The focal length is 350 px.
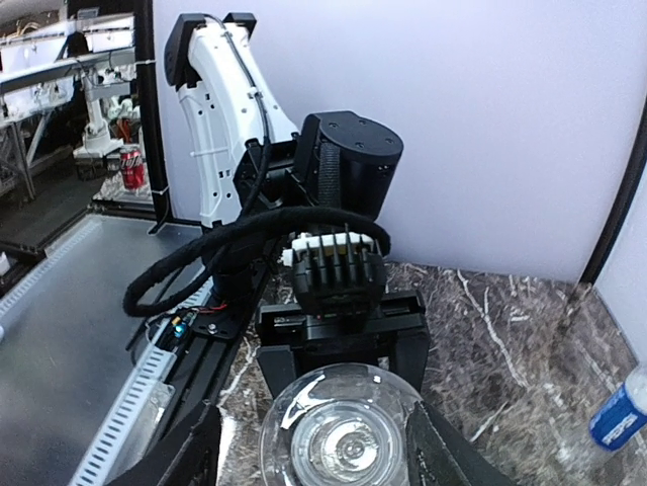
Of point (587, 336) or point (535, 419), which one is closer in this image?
point (535, 419)

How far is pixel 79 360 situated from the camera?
1.337 ft

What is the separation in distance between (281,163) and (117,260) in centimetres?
50.3

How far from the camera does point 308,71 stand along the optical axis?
54.3 centimetres

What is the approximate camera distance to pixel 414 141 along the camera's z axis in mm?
580

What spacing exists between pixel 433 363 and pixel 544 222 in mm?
413

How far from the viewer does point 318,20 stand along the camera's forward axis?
0.494 m

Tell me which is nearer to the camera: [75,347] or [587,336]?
[75,347]

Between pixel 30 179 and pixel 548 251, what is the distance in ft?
12.061

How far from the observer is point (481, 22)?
450mm

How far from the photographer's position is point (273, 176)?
0.905 ft

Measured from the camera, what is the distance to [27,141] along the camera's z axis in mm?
2397

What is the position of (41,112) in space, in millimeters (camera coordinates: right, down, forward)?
(-2576, -1239, 2416)

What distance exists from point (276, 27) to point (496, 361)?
2.107ft

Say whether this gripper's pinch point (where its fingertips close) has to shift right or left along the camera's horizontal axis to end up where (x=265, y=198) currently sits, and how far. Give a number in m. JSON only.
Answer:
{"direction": "left", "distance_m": 0.039}

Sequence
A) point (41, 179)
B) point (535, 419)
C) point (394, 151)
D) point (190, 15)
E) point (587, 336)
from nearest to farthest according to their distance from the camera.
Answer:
1. point (394, 151)
2. point (190, 15)
3. point (535, 419)
4. point (587, 336)
5. point (41, 179)

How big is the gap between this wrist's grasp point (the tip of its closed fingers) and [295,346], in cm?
9.3

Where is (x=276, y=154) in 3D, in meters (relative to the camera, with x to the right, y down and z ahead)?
(-0.032, -0.077, 0.292)

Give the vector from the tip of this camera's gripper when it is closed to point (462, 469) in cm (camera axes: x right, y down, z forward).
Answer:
(3.0, -0.5, -3.7)

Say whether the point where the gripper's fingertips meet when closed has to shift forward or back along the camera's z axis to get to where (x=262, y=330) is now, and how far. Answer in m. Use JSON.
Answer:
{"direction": "forward", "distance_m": 0.103}

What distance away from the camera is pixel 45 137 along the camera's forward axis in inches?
101.34

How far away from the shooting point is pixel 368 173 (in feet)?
0.663

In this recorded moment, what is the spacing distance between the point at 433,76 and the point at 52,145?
3620mm

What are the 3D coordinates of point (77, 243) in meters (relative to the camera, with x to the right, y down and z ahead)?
(-0.534, -0.001, 0.658)

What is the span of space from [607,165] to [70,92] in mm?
3792

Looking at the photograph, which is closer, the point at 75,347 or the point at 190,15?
the point at 190,15

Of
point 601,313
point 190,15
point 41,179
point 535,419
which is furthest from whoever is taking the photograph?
point 41,179
